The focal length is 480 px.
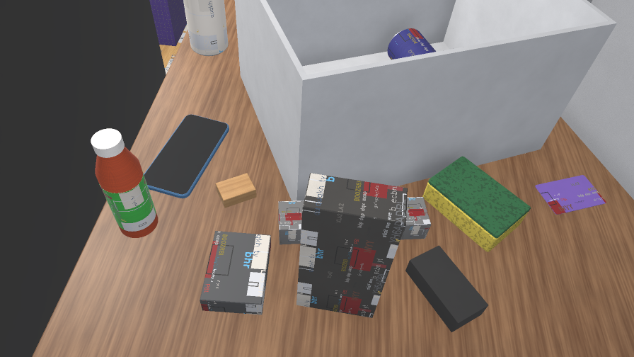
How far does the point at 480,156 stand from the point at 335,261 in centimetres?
33.8

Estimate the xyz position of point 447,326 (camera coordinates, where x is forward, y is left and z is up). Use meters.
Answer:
(0.545, -0.149, -0.169)

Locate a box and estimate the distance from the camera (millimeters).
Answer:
(348, 243), 437 millimeters

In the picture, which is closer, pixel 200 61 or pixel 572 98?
pixel 572 98

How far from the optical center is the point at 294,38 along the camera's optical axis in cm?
78.6

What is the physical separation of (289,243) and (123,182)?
20.9 centimetres

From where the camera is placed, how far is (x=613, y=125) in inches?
27.48

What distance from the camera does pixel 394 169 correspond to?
25.26 inches

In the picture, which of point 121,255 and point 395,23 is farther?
point 395,23

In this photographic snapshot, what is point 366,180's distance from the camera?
2.092ft

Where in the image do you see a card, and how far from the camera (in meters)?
[570,194], 0.685 meters

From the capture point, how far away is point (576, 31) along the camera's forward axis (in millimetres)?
559

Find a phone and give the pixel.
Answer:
(185, 156)

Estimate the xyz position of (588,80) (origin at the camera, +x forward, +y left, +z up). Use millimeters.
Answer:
(727, -413, 149)

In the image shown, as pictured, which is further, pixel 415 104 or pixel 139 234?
pixel 139 234

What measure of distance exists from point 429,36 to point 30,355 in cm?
94.3

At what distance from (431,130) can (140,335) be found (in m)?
0.42

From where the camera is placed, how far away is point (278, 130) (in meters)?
0.62

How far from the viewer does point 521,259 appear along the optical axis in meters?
0.61

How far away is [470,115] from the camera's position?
1.998ft
